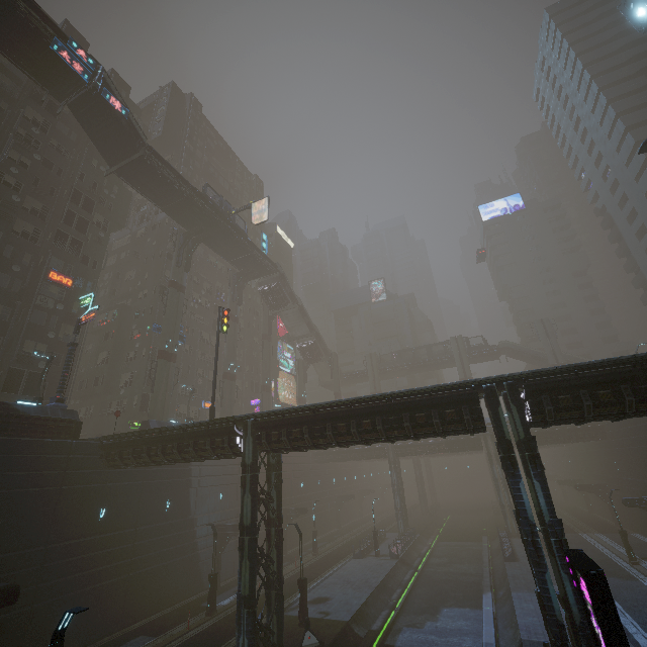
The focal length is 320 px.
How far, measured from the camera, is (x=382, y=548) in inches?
1534

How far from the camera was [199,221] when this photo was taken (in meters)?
40.4

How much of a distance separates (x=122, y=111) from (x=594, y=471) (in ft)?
239

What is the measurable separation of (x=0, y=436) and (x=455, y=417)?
25316mm

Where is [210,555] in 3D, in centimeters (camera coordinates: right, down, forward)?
(-1045, 2150, 2998)

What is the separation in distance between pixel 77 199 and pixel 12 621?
37.2 metres

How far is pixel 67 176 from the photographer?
123 ft

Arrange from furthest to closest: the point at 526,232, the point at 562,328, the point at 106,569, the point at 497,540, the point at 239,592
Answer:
1. the point at 526,232
2. the point at 562,328
3. the point at 497,540
4. the point at 106,569
5. the point at 239,592

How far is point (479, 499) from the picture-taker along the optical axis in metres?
79.2

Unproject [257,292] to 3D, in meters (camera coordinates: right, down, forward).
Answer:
(-13.73, -6.39, 67.06)

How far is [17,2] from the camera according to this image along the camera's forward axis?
23625 millimetres

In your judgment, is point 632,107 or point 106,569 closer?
point 106,569

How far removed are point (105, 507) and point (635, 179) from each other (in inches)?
2835

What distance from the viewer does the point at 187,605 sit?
84.1 feet

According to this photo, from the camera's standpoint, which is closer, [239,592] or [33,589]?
[239,592]

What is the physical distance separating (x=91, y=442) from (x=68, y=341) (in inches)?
637

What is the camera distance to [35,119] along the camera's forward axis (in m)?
34.3

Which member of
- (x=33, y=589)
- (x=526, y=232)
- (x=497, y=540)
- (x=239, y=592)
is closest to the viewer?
(x=239, y=592)

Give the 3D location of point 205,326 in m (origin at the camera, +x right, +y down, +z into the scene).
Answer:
(-19.22, 0.41, 52.78)

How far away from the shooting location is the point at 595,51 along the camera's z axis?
51125 mm

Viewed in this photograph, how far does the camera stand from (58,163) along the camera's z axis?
3678 centimetres

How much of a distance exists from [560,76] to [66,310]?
283 feet

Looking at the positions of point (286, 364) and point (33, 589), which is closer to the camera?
point (33, 589)
